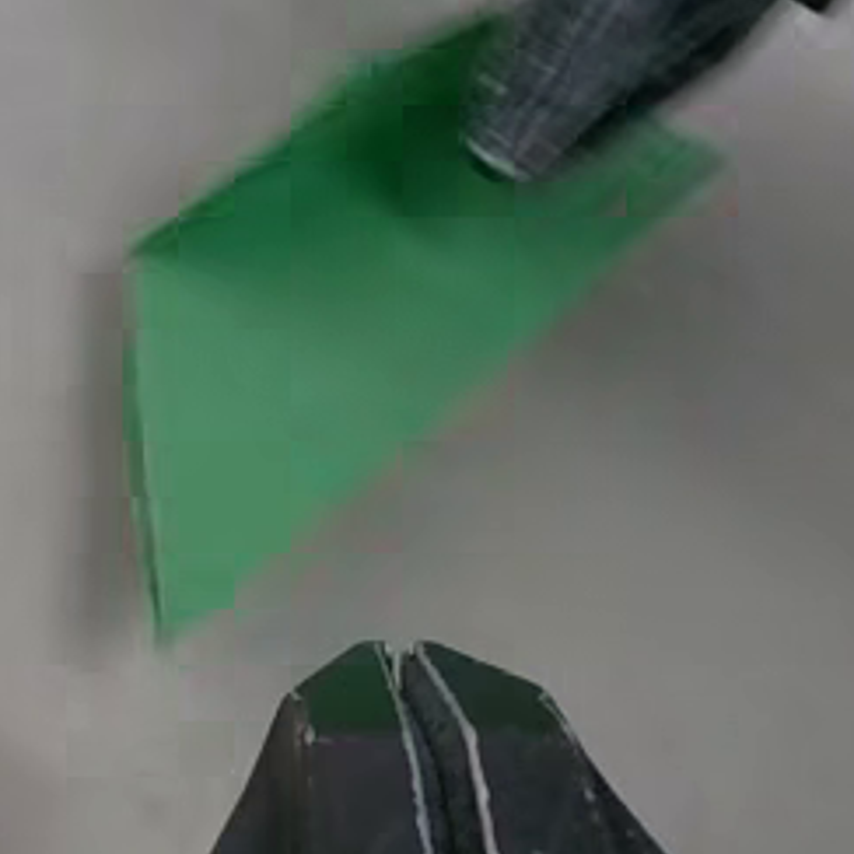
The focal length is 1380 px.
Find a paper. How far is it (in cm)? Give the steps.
Position in the image: (355, 278)
Opposite edges: (245, 168), (451, 411)
Apparent size = √((451 - 245)² + (411 - 168)²) = 319 px
True size ≈ 4.9 cm
Distance = focal length · true size / apparent size = 1380 · 4.9 / 319 = 21.2 cm
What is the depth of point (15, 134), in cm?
19.9
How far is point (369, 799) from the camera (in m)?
0.071
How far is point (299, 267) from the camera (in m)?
0.203
